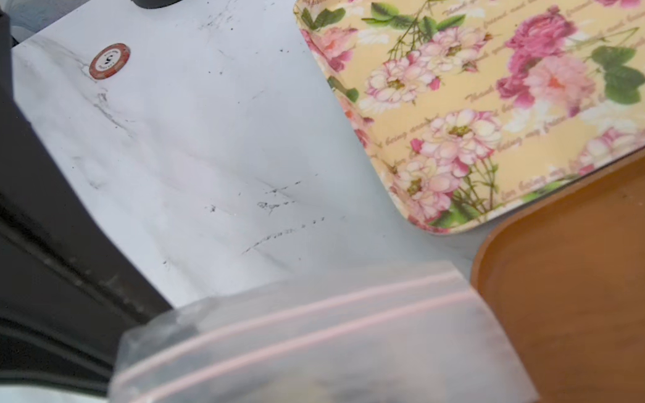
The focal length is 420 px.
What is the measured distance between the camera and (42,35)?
44.2cm

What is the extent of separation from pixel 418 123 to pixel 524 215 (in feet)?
0.261

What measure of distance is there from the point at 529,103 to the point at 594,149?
3.9 centimetres

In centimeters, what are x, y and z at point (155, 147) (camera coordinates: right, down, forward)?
(-12.0, -3.6, 29.5)

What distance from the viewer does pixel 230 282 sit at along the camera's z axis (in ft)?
0.723

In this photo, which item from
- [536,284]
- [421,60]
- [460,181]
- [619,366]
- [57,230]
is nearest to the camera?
[57,230]

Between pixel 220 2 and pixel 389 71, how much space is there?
7.46 inches

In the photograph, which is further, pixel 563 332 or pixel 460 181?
pixel 460 181

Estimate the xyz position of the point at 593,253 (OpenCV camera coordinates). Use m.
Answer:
(0.113, 0.021, 0.174)

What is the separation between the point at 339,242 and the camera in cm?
21.4

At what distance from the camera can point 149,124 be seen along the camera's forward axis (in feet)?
1.019

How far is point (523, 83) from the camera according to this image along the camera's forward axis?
0.226 metres

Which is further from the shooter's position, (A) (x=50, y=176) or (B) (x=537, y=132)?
(B) (x=537, y=132)

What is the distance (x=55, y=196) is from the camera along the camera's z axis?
2.68 inches

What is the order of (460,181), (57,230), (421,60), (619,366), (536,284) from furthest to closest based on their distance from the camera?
(421,60) > (460,181) > (536,284) > (619,366) > (57,230)

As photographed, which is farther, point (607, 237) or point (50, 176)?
point (607, 237)

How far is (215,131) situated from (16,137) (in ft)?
0.728

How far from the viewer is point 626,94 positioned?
206 millimetres

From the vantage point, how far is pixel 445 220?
0.658 ft

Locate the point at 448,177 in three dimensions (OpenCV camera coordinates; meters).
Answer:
(0.064, -0.011, 0.212)

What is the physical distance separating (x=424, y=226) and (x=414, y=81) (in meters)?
0.097

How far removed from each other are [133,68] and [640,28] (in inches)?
13.96

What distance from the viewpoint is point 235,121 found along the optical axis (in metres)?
0.284
